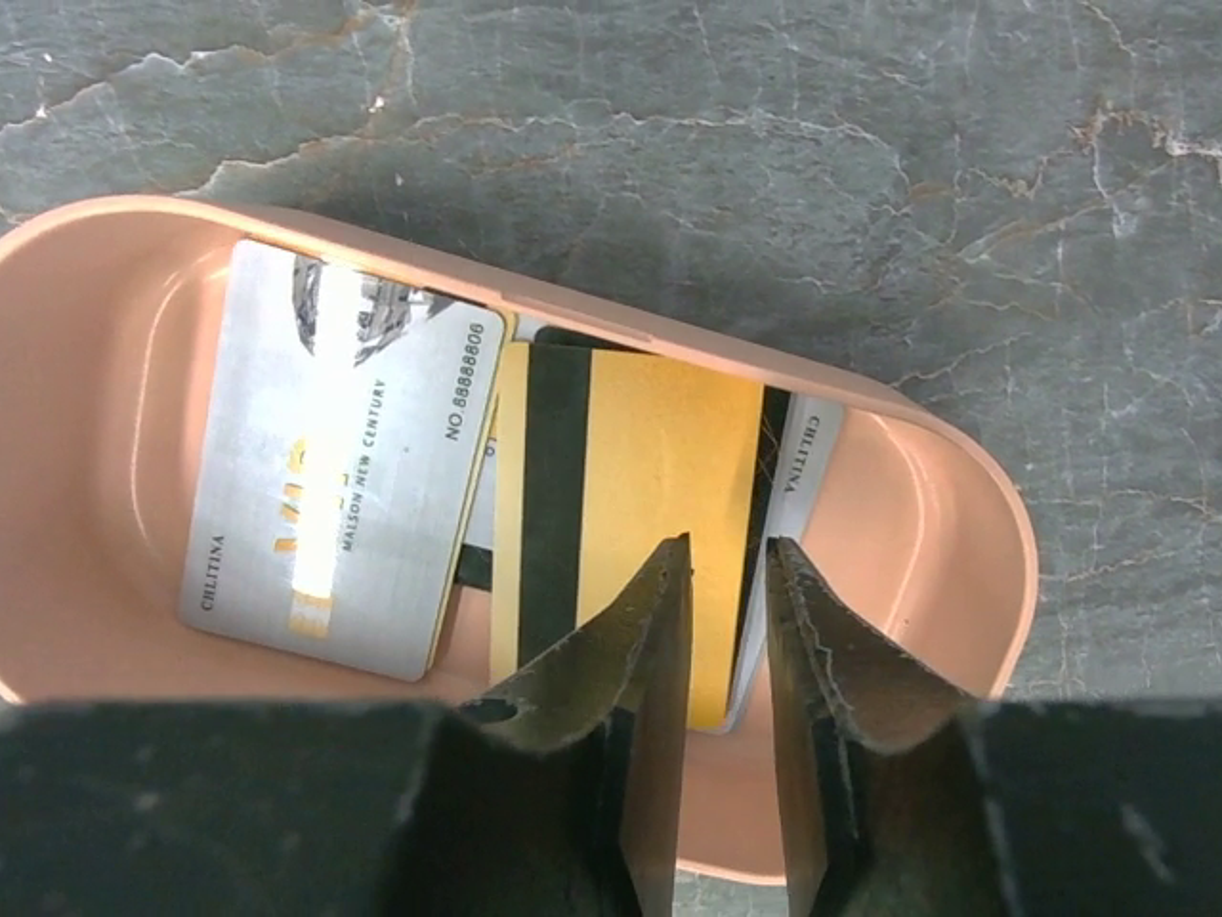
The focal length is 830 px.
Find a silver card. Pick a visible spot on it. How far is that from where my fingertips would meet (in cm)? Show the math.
Where the fingertips would meet: at (728, 554), depth ≈ 15.0 cm
Silver card: at (356, 354), depth ≈ 16.5 cm
Forward = object depth - fingertip depth = 16.5 - 15.0 = 1.5 cm
Right of the fingertips ≈ -7.5 cm
Down from the fingertips ≈ -3.8 cm
Distance = sqrt(forward^2 + right^2 + down^2) = sqrt(1.5^2 + (-7.5)^2 + (-3.8)^2) = 8.5 cm
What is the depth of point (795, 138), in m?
0.170
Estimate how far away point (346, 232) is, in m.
0.144
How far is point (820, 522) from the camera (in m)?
0.185
